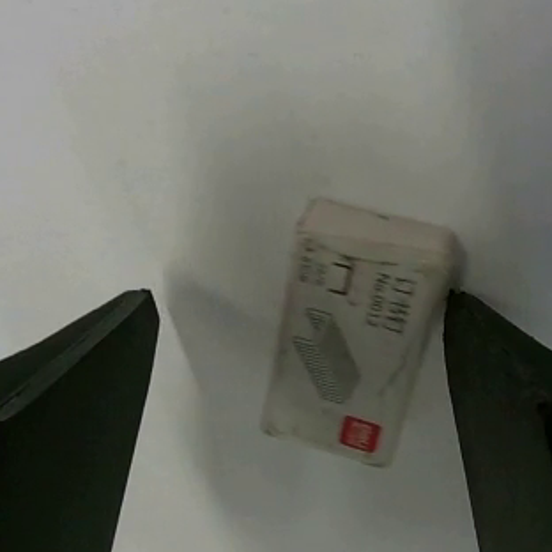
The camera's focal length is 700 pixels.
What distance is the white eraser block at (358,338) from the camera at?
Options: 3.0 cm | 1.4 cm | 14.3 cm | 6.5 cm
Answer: 14.3 cm
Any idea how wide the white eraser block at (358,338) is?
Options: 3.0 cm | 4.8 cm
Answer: 3.0 cm
